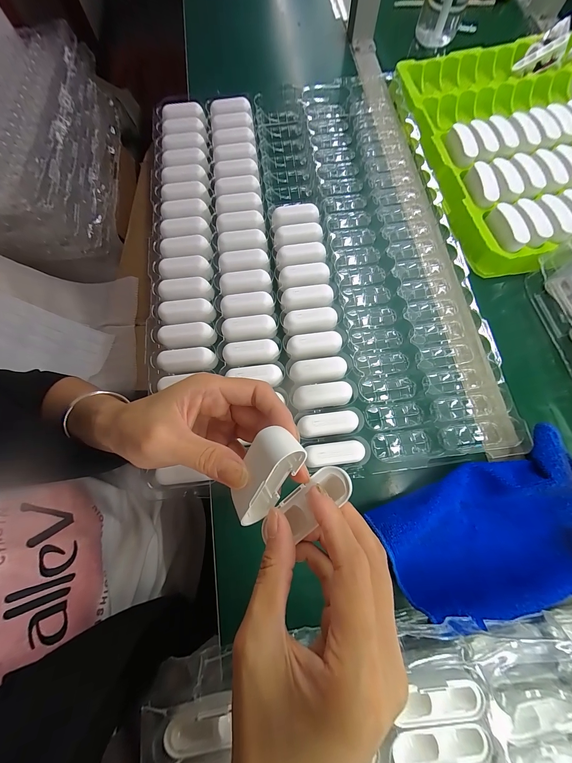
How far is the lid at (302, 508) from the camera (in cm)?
16.0
